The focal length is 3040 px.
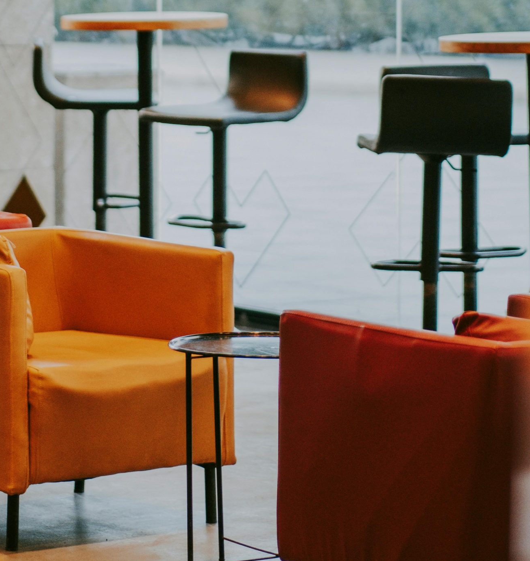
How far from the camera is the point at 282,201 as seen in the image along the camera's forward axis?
1340 cm

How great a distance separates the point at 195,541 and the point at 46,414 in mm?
545

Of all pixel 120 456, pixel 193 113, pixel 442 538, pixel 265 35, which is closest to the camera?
pixel 442 538

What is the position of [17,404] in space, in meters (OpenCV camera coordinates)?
(-0.63, 0.32, 7.74)

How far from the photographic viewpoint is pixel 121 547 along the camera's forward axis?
7919 millimetres

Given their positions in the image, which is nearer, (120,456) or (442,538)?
(442,538)

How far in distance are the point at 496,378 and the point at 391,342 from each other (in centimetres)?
37

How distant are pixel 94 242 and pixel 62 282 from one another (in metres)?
0.22

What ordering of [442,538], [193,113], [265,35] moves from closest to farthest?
[442,538] → [193,113] → [265,35]

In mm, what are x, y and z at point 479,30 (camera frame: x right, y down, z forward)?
(840, -979, 11889)

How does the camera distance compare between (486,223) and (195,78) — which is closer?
(486,223)

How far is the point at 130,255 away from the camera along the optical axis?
883 centimetres

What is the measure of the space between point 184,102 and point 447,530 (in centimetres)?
848

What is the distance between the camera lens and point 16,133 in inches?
599

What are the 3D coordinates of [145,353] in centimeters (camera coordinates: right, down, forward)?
(-33, 20, 828)

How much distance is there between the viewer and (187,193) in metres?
14.4

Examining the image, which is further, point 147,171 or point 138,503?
point 147,171

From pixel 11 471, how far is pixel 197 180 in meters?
6.69

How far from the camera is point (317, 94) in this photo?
13076 mm

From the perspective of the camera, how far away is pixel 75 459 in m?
7.89

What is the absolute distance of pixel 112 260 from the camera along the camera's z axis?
8933 millimetres

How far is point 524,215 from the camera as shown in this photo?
468 inches

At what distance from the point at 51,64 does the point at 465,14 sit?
150 inches
